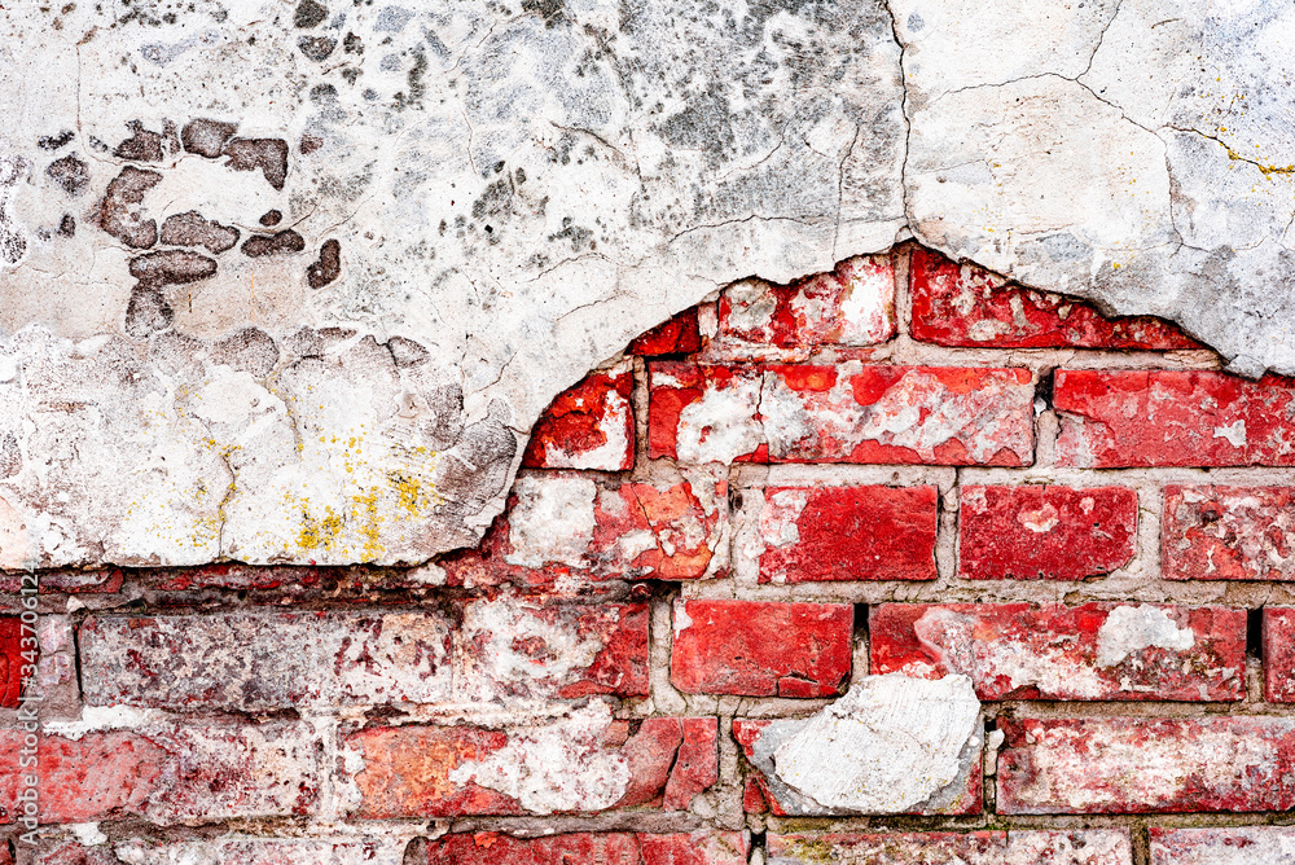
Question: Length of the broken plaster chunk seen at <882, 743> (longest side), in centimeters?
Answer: approximately 13.8 cm

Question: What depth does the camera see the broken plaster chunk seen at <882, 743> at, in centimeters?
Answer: approximately 70.0 cm

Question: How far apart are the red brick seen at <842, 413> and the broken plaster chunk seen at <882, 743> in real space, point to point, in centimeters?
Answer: approximately 21.9 cm

